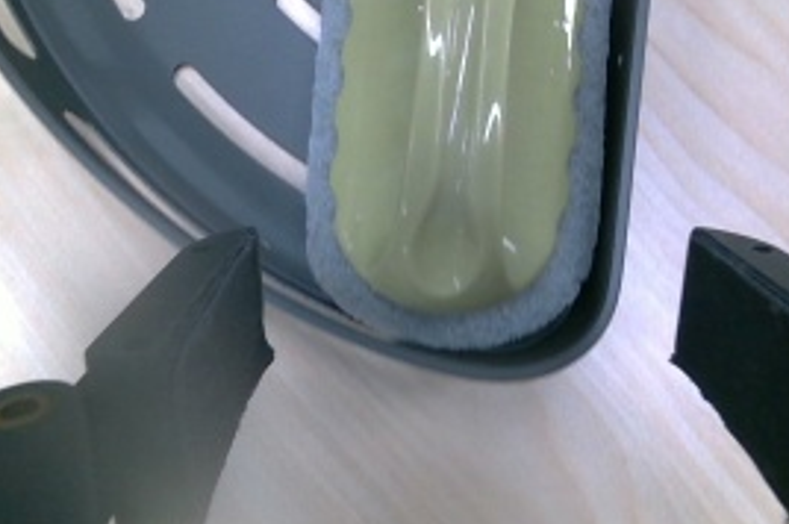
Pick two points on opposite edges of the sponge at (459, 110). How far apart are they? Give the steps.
Physical span: about 7.6 cm
Edge pixels: (314, 103), (602, 118)
Apparent span = sqrt((602 - 314)^2 + (118 - 103)^2) = 288 px
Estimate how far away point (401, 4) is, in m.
0.157
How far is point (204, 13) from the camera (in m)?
0.202
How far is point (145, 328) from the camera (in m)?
0.074
